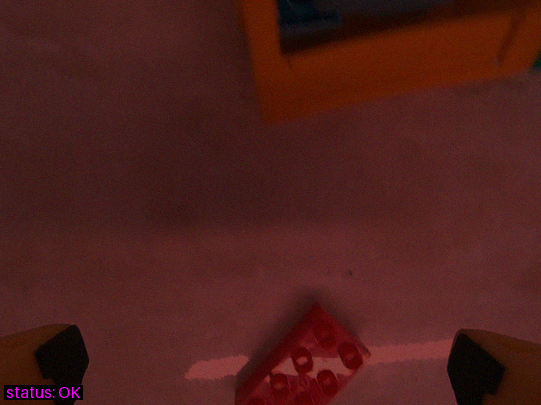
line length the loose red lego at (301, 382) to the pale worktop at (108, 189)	13.2 centimetres
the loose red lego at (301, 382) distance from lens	17.2 centimetres
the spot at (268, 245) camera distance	18.8 centimetres
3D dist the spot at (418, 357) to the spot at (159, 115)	18.3 centimetres
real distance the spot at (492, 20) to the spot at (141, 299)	19.7 centimetres
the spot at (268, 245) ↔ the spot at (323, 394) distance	7.4 centimetres
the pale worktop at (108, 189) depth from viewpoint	18.2 centimetres
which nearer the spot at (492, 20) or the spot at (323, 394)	the spot at (492, 20)
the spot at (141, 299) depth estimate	18.4 centimetres
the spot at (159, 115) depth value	18.3 centimetres
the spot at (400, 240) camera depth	19.3 centimetres
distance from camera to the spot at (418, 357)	19.5 centimetres
